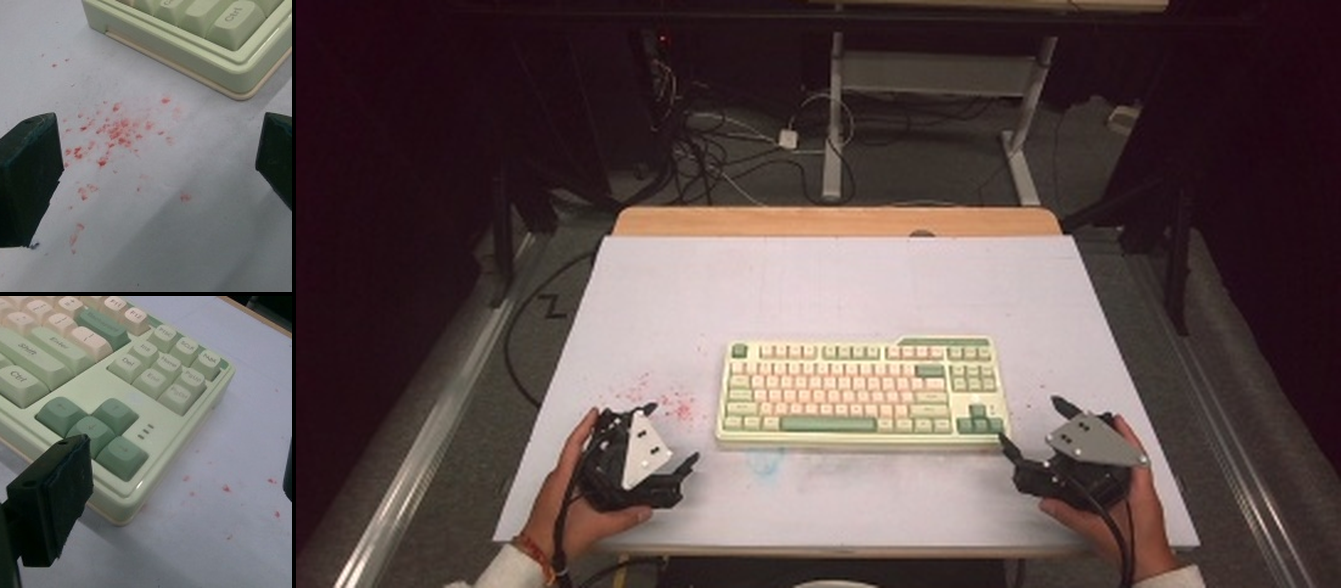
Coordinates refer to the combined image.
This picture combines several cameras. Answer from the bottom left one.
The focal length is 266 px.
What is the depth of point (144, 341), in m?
0.182
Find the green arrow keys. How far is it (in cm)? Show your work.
Pixel: (92, 426)
Edges: (78, 423), (103, 446)
Apparent span = √((103 - 78)² + (446 - 423)²) = 34 px
True span ≈ 1.6 cm
Distance from the camera = focal length × true span / apparent span = 266 × 1.6 / 34 = 12.5 cm
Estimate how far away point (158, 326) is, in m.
0.195
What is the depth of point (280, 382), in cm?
28.9
